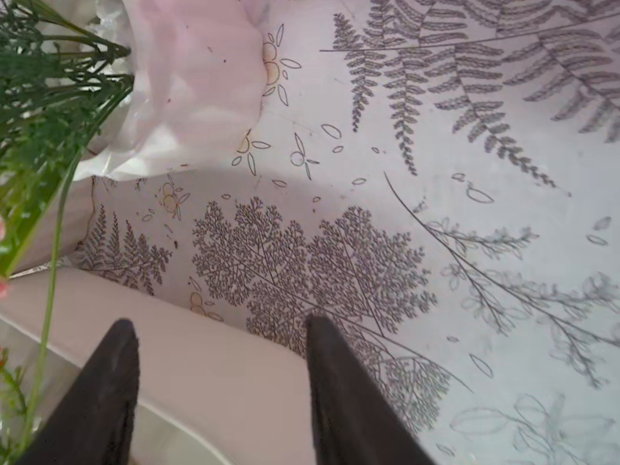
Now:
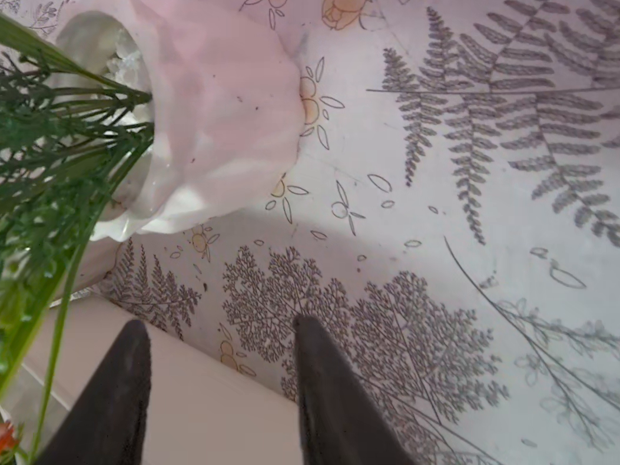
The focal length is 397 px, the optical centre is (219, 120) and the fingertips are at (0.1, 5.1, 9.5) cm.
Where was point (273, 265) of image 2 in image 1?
[239, 215]
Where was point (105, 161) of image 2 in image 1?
[89, 101]
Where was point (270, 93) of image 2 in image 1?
[237, 51]
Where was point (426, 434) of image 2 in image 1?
[372, 347]
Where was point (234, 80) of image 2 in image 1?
[205, 33]
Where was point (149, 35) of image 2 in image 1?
out of view
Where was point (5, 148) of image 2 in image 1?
out of view
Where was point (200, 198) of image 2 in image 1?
[175, 139]
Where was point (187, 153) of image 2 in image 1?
[164, 93]
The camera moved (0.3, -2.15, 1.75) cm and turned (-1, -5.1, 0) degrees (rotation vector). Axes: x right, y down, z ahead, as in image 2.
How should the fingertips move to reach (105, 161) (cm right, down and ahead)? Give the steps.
In image 1: (89, 101)
Lens distortion: small
Corrected for the turn = (89, 101) rotated by (1, 5.1, 0) degrees = (127, 95)
Parallax in y = 95 - 161 = -66 px
Pixels from centre = 95 - 120 = -25 px
Depth = (focal length · move down - pixels from centre · move ahead) / parallax = (397 · (-2.15) - (-25) · 1.75) / (-66) = (-853.55 - (-43.75)) / (-66) = -809.8 / (-66) = 12.3 cm
Right of the camera = (x - centre x) · depth / focal length = (105 - 219) · 12.3 / 397 = -3.5 cm
Down from the camera = (y - centre y) · depth / focal length = (161 - 120) · 12.3 / 397 = 1.3 cm
From the fingertips = (right, down, depth) - fingertips = (-3.5, 1.3, 12.3) - (0.1, 5.1, 9.5) = (-3.6, -3.8, 2.8) cm
Is that point where the fingertips would close? no
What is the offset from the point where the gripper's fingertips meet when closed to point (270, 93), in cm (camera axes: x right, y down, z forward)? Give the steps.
In image 1: (237, 51)
Lens distortion: small, but non-square pixels can throw off triangulation
Estimated depth ≈ 15.4 cm
Right of the camera = (x - centre x) · depth / focal length = (270 - 219) · 15.4 / 397 = 2.0 cm
Down from the camera = (y - centre y) · depth / focal length = (93 - 120) · 15.4 / 397 = -1.0 cm
From the fingertips = (right, down, depth) - fingertips = (2.0, -1.0, 15.4) - (0.1, 5.1, 9.5) = (1.9, -6.1, 5.9) cm
Is that point where the fingertips would close? no
